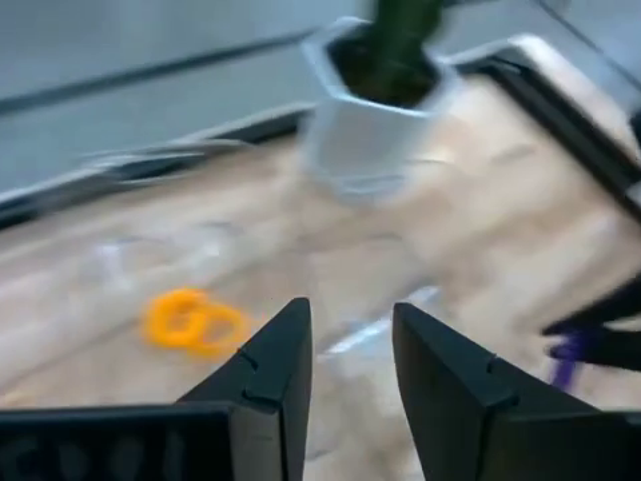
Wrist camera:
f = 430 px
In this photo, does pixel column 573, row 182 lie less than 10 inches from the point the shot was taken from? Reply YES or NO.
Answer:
NO.
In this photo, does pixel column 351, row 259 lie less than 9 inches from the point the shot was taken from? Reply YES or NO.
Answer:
NO.
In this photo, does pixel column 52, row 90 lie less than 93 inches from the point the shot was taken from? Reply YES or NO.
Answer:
YES.
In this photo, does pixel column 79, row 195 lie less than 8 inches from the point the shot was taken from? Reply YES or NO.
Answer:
NO.
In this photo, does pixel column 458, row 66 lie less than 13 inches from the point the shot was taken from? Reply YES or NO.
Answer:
NO.
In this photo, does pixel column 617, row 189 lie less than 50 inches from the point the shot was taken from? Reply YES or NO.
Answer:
YES.
